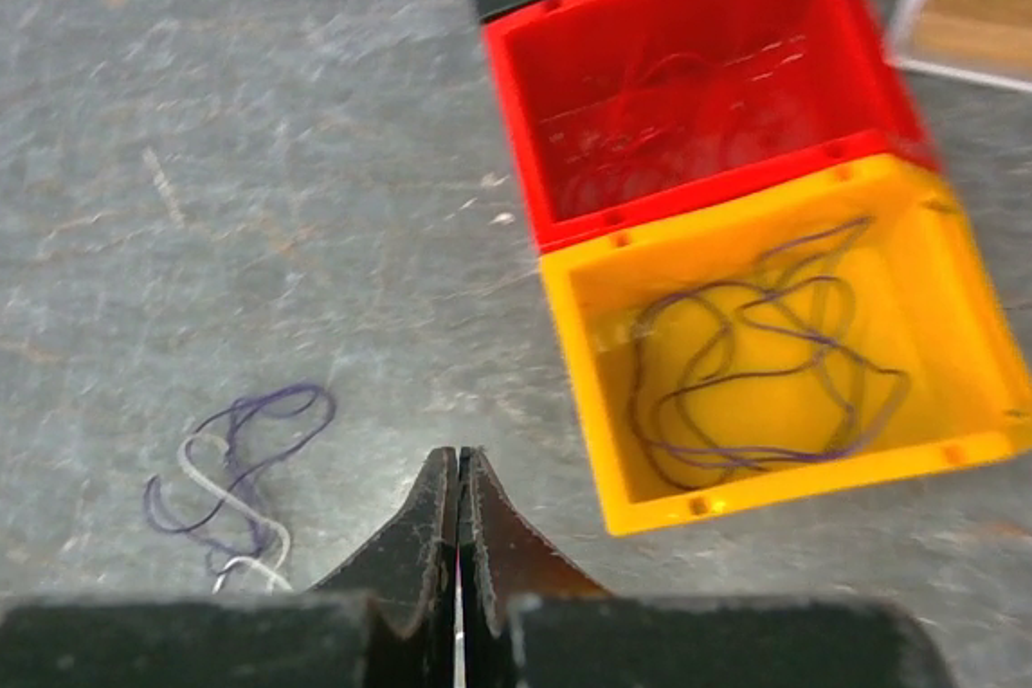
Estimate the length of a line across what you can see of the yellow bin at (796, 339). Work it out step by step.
Actual size ~ 17.7 cm
Edges: (576, 400), (993, 293)
Size in the image = sqrt((993 - 576)**2 + (400 - 293)**2) = 431 px
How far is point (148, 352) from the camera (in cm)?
43.2
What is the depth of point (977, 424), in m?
0.282
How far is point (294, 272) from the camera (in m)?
0.416
